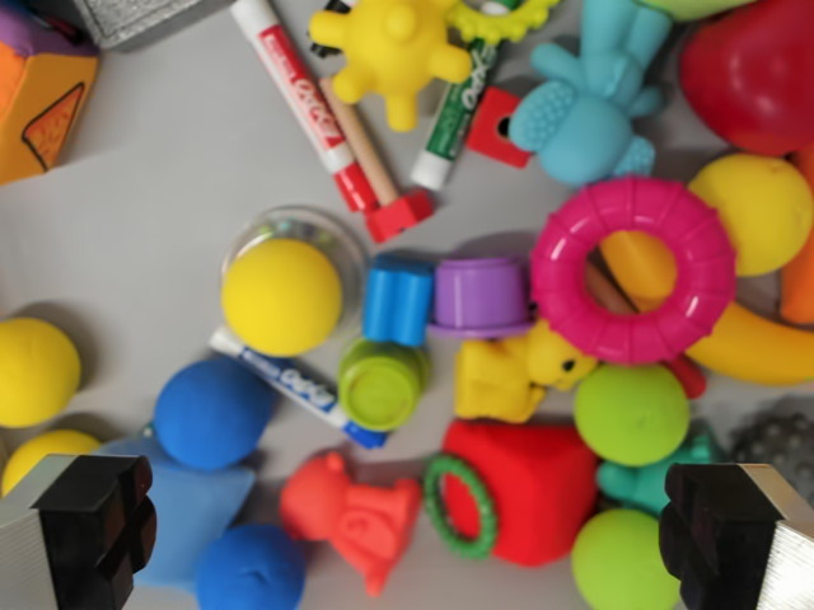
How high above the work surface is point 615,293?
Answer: 1.6 cm
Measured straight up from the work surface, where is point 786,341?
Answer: 2.9 cm
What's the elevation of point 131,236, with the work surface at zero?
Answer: 0.0 cm
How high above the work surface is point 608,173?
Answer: 3.9 cm
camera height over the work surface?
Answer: 36.2 cm
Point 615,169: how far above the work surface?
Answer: 3.7 cm
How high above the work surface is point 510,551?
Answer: 4.3 cm
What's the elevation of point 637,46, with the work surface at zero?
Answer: 2.9 cm
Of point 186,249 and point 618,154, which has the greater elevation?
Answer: point 618,154
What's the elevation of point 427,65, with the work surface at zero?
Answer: 4.7 cm
